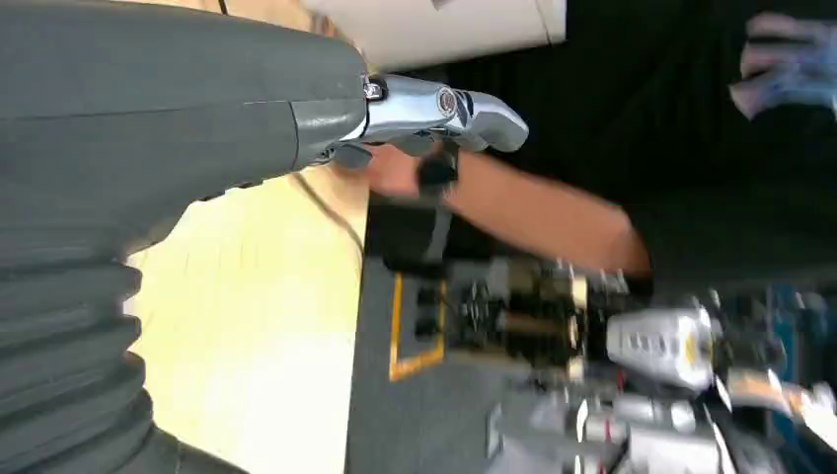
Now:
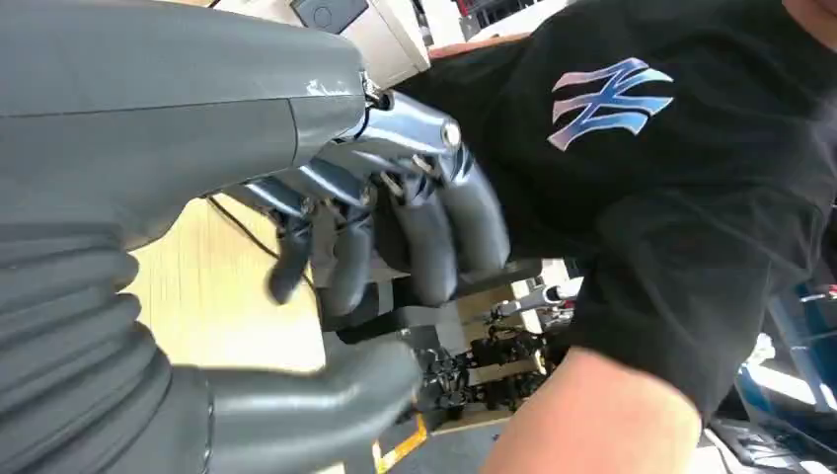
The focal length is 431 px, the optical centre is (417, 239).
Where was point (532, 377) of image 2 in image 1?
[561, 346]
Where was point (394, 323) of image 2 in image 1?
[441, 272]
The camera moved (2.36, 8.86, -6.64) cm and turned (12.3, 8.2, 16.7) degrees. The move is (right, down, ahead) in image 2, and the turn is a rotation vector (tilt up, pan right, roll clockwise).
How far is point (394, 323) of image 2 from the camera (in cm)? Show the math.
Match in image 1: (441, 272)
Lens distortion: small
With the camera's turn undone = (441, 272) rotated by (-12.3, -8.2, -16.7) degrees = (402, 367)
Disparity in y = 367 - 323 = 44 px
Pixels from centre = 367 - 239 = 128 px
Depth = (focal length * move down - pixels from centre * move ahead) / disparity = (431 * 8.86 - 128 * (-6.64)) / 44 = (3818.66 - (-849.92)) / 44 = 4668.58 / 44 = 106.1 cm
